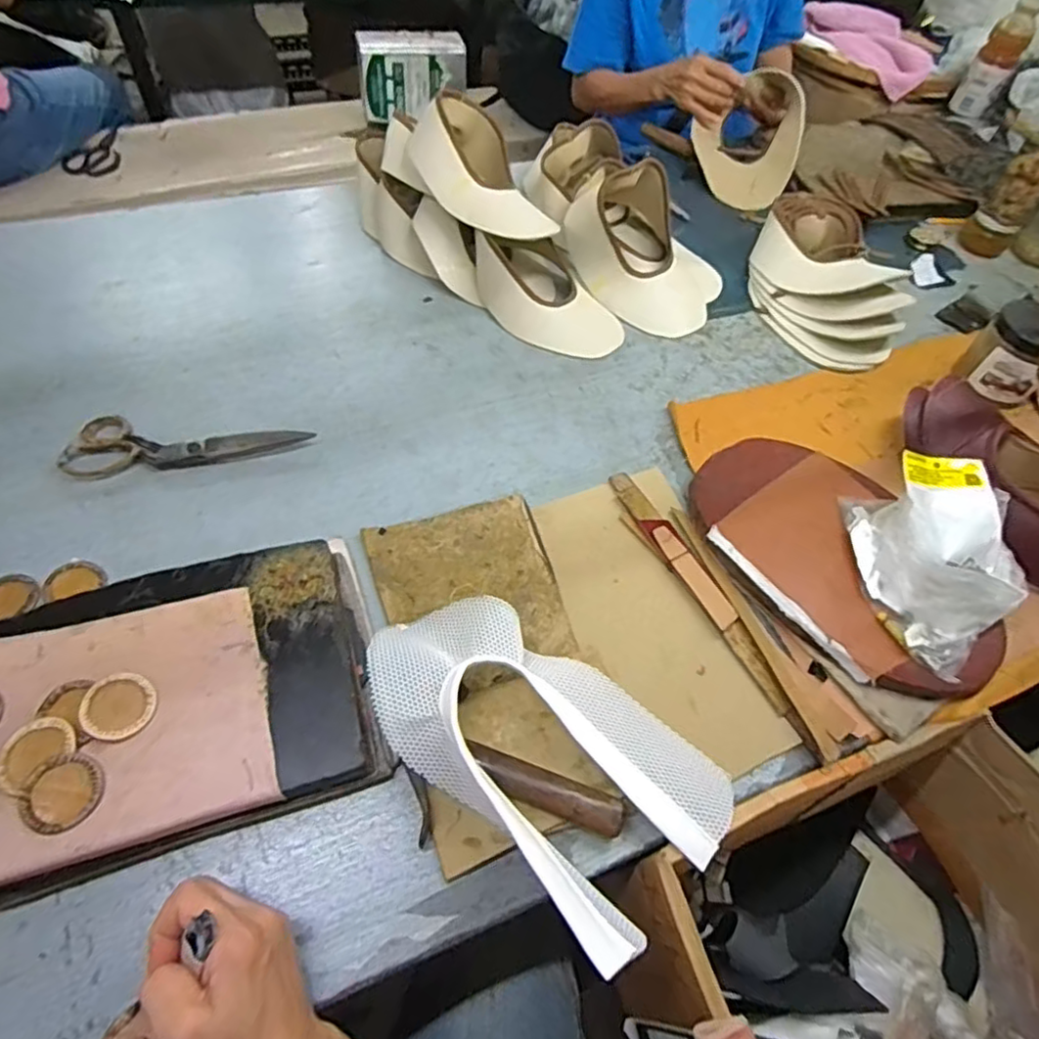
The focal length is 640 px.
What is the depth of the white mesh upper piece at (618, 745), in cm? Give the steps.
Edges: (367, 645), (646, 946)
Real span parallel to the image plane ~ 30.4 cm
Span in pixels = sqrt((646 - 367)**2 + (946 - 645)**2) = 410 px
Depth = focal length * real span / span in pixels = 640 * 30.4 / 410 = 47.5 cm
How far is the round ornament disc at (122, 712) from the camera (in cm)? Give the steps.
Edges: (78, 708), (157, 708)
Real span parallel to the image plane ~ 5.5 cm
Span in pixels = 157 - 78 = 79 px
Depth = focal length * real span / span in pixels = 640 * 5.5 / 79 = 44.6 cm
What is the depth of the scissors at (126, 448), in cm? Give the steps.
Edges: (56, 464), (314, 433)
Real span parallel to the image plane ~ 25.8 cm
Span in pixels = sqrt((314 - 56)**2 + (464 - 433)**2) = 260 px
Depth = focal length * real span / span in pixels = 640 * 25.8 / 260 = 63.5 cm
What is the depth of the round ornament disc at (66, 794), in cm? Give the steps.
Edges: (30, 830), (97, 763)
Real span parallel to the image plane ~ 6.2 cm
Span in pixels = sqrt((97 - 30)**2 + (830 - 763)**2) = 95 px
Depth = focal length * real span / span in pixels = 640 * 6.2 / 95 = 41.8 cm
